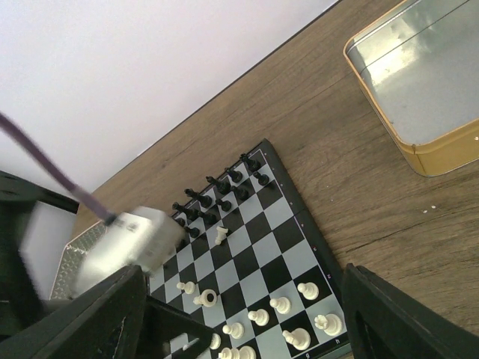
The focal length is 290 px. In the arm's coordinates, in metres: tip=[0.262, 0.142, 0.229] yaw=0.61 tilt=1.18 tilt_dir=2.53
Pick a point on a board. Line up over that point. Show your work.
Board: at (275, 250)
Going straight down, the gripper lands at: (414, 344)
Error right in the picture ≈ -0.111 m
Error up in the picture ≈ 0.100 m
Picture right, in the arm's axes = (cos(yaw), sin(yaw)) = (cos(0.61), sin(0.61)) = (0.820, 0.573)
Picture up, in the arm's axes = (-sin(yaw), cos(yaw)) = (-0.573, 0.820)
Move = error right × picture right + error up × picture up = -0.111 × (0.820, 0.573) + 0.100 × (-0.573, 0.820) = (-0.148, 0.018) m
New position = tip + move = (0.262, 0.142) + (-0.148, 0.018) = (0.114, 0.160) m
Distance to move = √((-0.148)² + 0.018²) = 0.149 m
Lined up before moving (within 0.02 m)? 0.149 ≥ 0.02, so no
